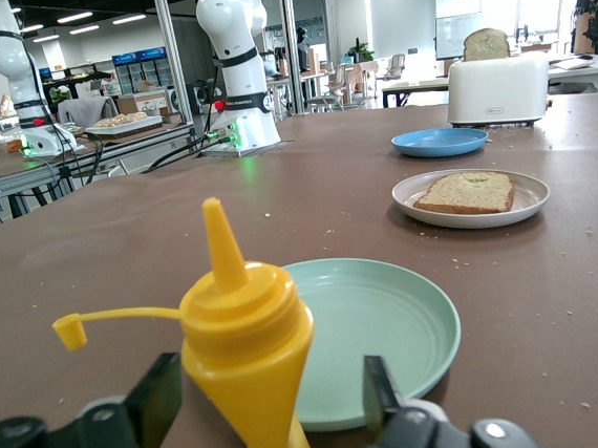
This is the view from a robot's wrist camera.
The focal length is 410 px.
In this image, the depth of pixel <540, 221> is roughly 48.5 cm.
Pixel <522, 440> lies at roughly 9.9 cm from the camera.
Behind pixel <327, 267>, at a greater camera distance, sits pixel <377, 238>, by 10.0 cm.
